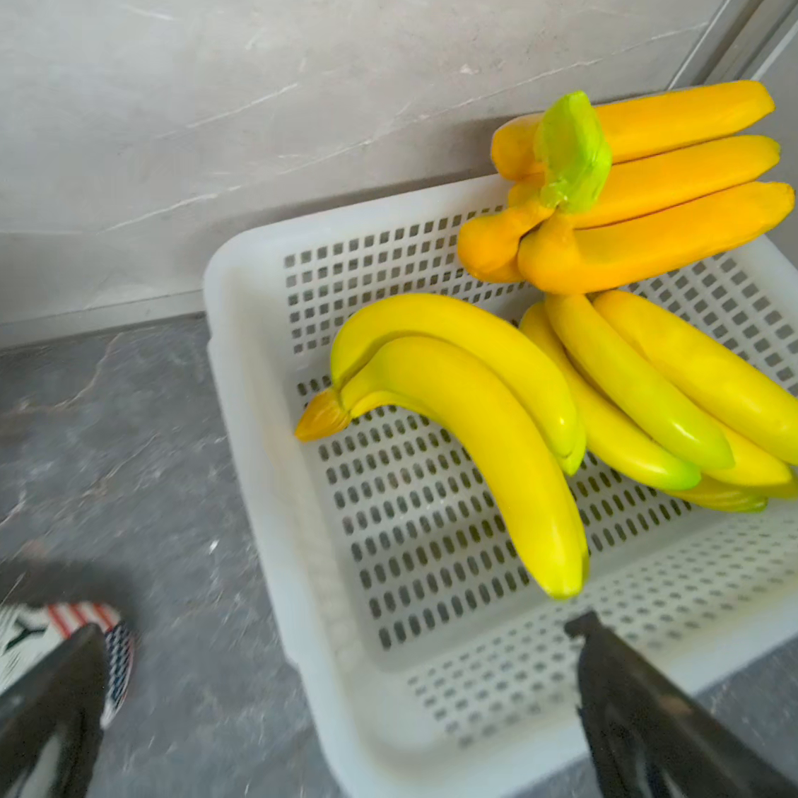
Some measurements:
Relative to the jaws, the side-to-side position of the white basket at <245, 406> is 5cm to the left.
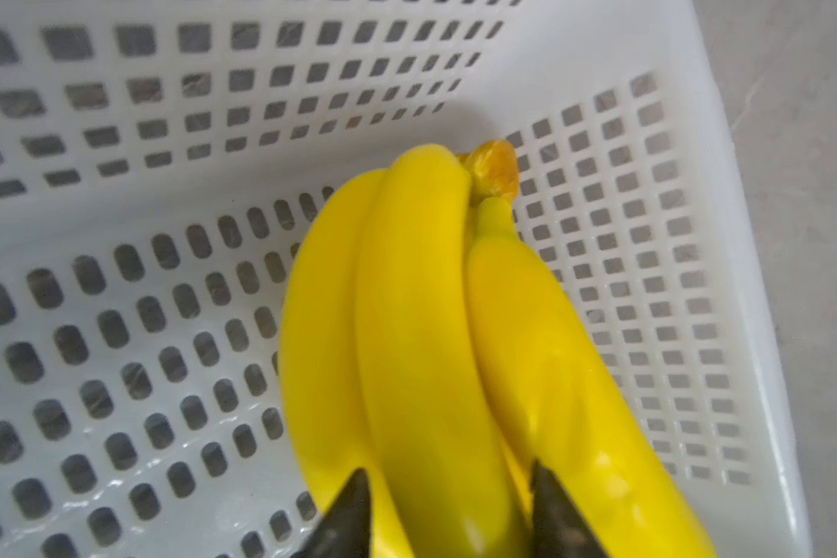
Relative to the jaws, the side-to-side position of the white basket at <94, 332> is 10cm to the left.
